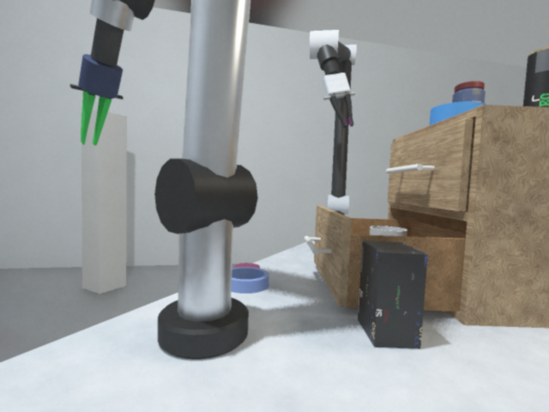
Q: camera distance: the spot at pixel x=220, y=16 less than the box at x=392, y=293? Write 1 for yes and 0 for no.
A: 1
Q: camera distance: the spot at pixel x=453, y=233 less than the spot at pixel x=337, y=94? Write 1 for yes and 0 for no.
A: 1
Q: camera distance: the spot at pixel x=180, y=329 less than the spot at pixel x=526, y=103? Write 1 for yes and 0 for no.
A: 1
Q: camera distance: the spot at pixel x=214, y=147 less than the spot at pixel x=391, y=215? Write 1 for yes and 0 for no.
A: 1
Q: What's the spatial distance between the spot at pixel x=391, y=215 and the box at x=392, y=293?
A: about 16.2 in
